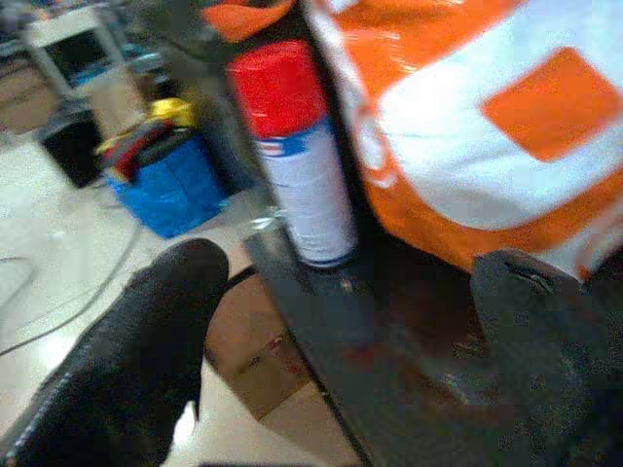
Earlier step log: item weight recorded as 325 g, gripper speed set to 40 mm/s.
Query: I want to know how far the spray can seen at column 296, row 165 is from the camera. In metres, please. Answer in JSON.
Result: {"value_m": 0.319}
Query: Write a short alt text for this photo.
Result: Two dark gripper fingers reach toward a spray can with a red cap on a dark, shiny surface, beside an orange and white bag.
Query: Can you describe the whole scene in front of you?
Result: A red-capped can stands near the edge of a dark, glossy surface, next to something orange and white that looks like a plastic bag. Beyond the edge there is a pale floor with a cable, a cardboard box and a bright blue bag or container with items on top. The view is tilted and somewhat blurry, with dark gripper fingers at the lower left and right.
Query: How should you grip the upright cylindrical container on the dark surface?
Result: Close the fingers gently around the middle of its body and keep it upright, without pressing on the top.
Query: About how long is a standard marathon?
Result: About 42.2 kilometres
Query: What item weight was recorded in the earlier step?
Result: 325 g
